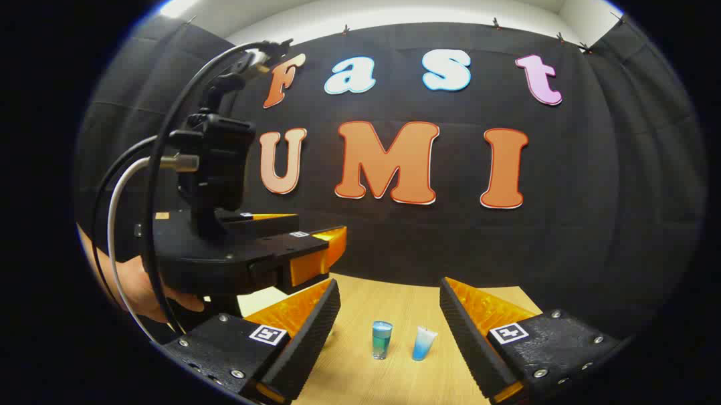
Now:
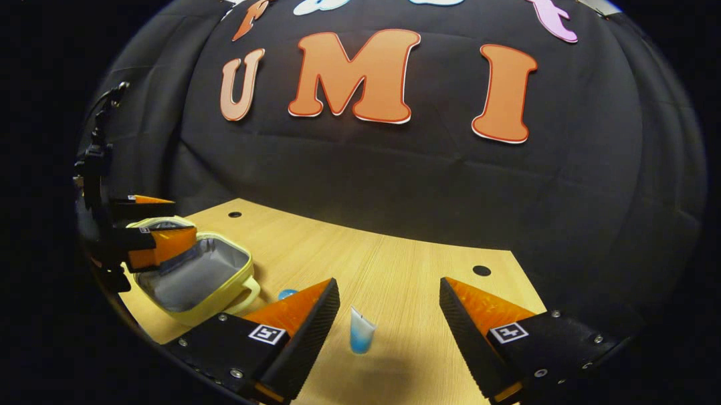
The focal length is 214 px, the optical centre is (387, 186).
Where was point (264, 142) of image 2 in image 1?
[311, 214]
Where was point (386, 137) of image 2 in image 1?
[417, 213]
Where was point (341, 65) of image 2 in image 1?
[378, 155]
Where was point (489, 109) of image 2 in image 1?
[492, 185]
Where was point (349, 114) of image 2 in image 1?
[388, 198]
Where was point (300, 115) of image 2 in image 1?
[346, 196]
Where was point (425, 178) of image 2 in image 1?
[449, 241]
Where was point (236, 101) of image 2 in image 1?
[280, 175]
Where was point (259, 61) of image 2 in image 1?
[301, 141]
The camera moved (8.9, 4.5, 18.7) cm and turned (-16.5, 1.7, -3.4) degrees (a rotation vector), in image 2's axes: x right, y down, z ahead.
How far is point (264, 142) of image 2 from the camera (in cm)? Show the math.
In image 1: (311, 214)
Lens distortion: too large to triangulate
Estimated depth ~ 63.6 cm
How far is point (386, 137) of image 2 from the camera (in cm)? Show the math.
In image 1: (417, 213)
Lens distortion: too large to triangulate
Estimated depth ~ 55.1 cm
